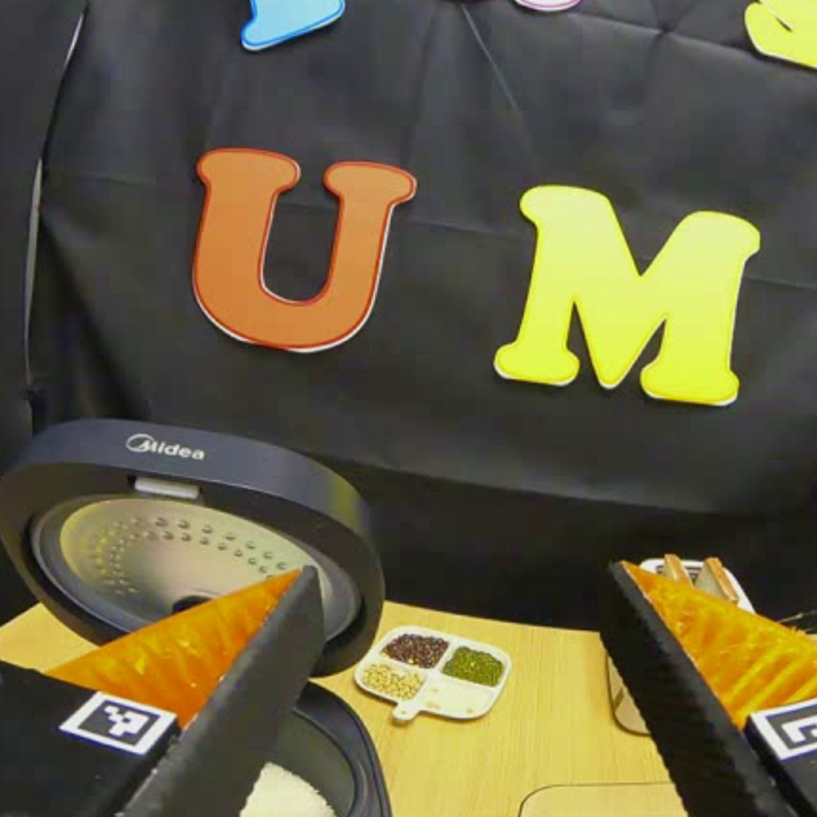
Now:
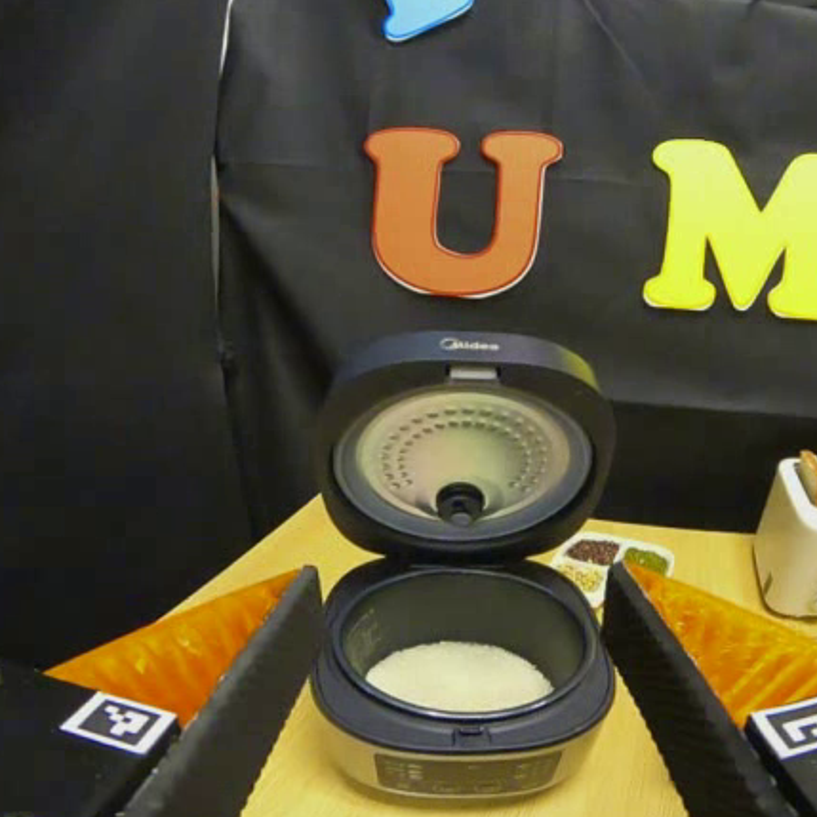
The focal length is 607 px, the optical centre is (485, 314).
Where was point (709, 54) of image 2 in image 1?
[602, 89]
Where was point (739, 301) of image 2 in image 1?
[607, 377]
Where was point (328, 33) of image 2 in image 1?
[184, 35]
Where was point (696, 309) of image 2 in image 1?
[554, 383]
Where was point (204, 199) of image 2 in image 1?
[25, 209]
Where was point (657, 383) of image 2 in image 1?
[504, 464]
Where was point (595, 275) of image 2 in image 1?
[439, 336]
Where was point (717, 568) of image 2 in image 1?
[563, 672]
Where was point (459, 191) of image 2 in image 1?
[294, 227]
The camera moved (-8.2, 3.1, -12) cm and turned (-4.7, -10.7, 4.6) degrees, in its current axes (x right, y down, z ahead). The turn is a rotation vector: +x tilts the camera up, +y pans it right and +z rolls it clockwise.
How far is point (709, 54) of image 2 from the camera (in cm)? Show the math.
Same point in image 1: (602, 89)
Lens distortion: too large to triangulate
Depth by eye: about 81.1 cm
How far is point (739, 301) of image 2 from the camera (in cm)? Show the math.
Same point in image 1: (607, 377)
Lens distortion: too large to triangulate
Depth by eye: about 85.3 cm
